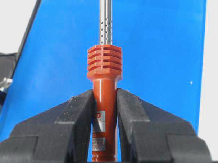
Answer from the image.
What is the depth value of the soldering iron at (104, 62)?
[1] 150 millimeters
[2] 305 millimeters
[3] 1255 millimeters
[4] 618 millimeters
1
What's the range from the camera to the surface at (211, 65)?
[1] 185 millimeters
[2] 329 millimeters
2
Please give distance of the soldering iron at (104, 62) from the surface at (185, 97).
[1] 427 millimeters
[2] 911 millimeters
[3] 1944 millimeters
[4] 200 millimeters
4
